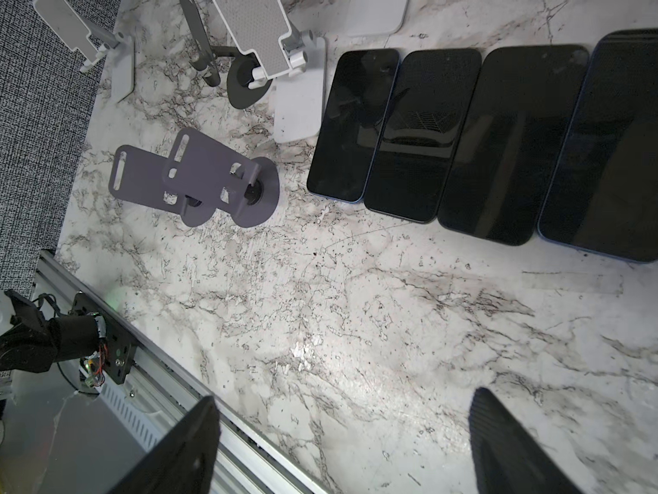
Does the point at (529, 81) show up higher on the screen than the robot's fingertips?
yes
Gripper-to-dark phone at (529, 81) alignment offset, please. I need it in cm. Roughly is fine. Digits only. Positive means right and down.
(16, -9)
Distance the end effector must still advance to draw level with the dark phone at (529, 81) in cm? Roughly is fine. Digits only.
20
